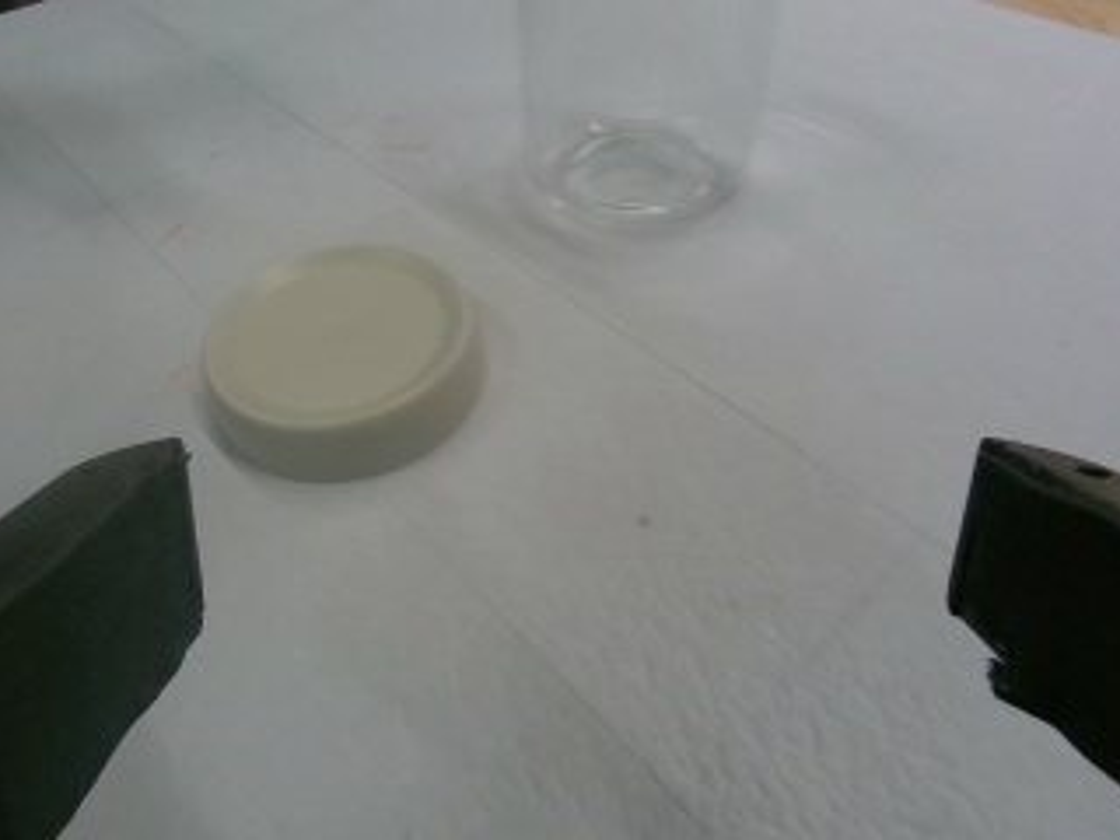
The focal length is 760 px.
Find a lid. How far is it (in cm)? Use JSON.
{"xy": [341, 358], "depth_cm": 21.8}
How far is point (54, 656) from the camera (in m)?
0.062
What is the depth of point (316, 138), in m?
0.337
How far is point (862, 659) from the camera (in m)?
0.171
